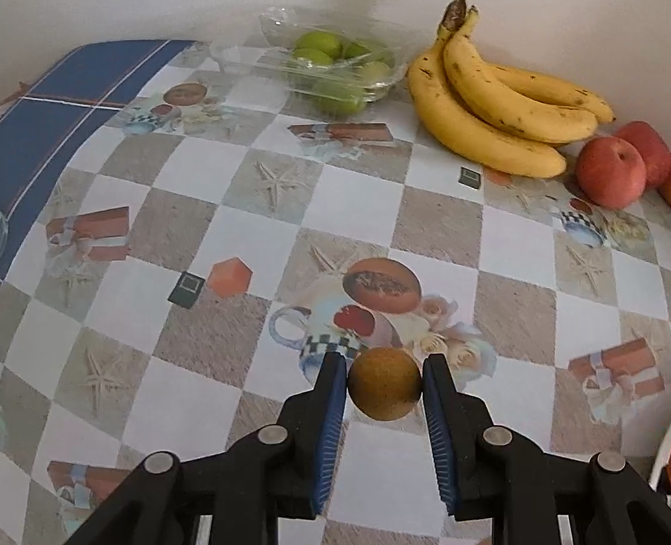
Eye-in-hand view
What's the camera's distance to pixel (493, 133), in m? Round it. approx. 0.30 meters
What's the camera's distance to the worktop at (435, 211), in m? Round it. approx. 0.29 meters
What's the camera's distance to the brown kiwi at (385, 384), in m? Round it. approx. 0.12 meters
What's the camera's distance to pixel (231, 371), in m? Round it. approx. 0.23 meters
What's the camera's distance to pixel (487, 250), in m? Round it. approx. 0.27 meters
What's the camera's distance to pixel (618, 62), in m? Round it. approx. 0.29 meters
